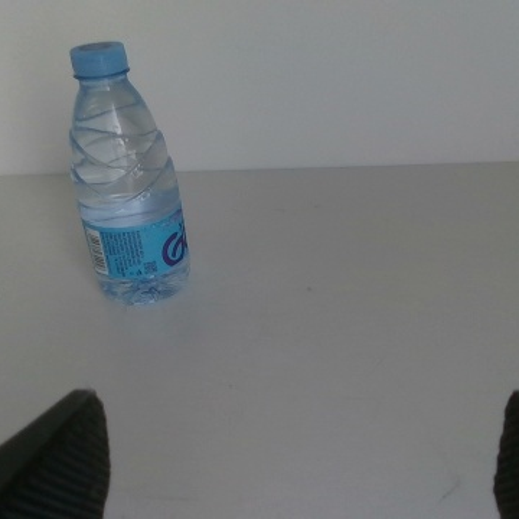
The lateral shift required before the jaws line up with the bottle is 93 millimeters left.
Relative to the jaws and in their own frame, the blue cap is 102 millimeters left, 53 millimeters up and 277 millimeters forward.
The axial distance from the jaws to the bottle is 275 millimeters.
